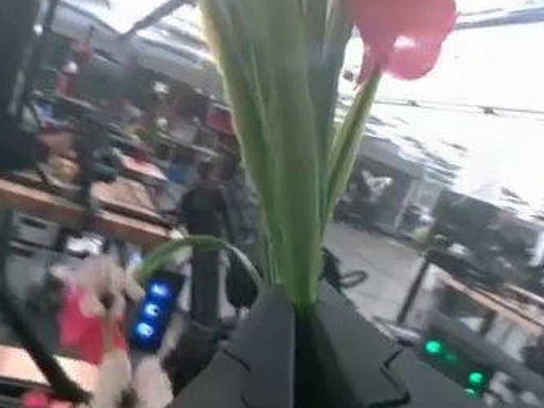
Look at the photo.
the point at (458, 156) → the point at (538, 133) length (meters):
0.58
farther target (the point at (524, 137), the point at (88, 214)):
point at (524, 137)
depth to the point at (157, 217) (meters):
2.08
